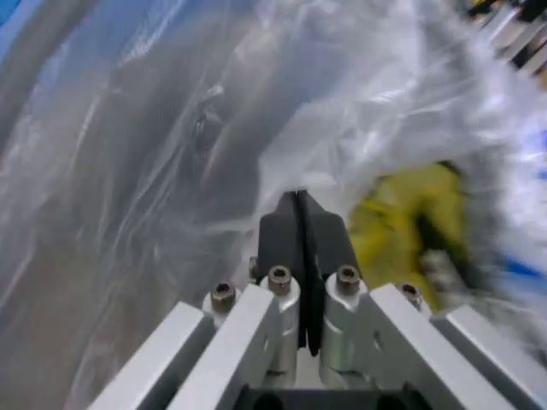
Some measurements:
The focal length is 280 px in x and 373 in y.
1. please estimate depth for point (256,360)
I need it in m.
Estimated at 0.071 m.
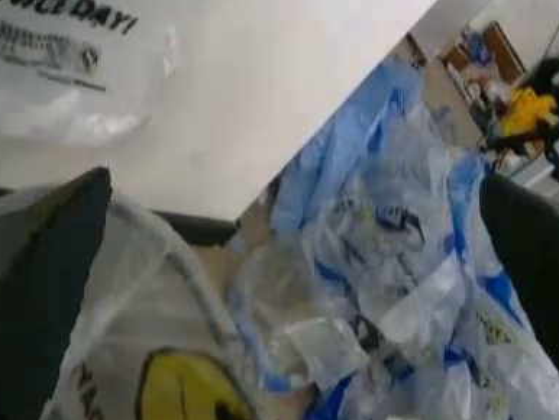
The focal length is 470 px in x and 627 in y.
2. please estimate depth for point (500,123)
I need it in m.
Estimated at 3.443 m.
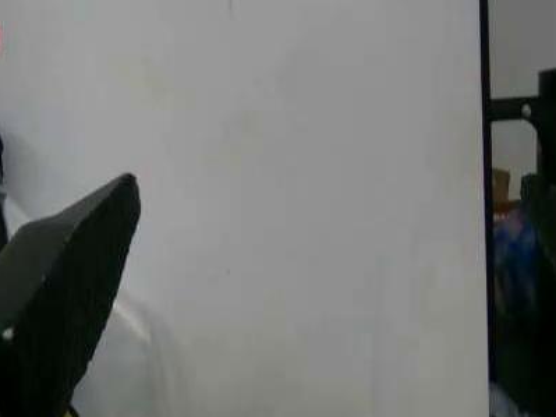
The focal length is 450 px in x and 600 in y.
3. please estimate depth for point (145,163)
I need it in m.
Estimated at 0.455 m.
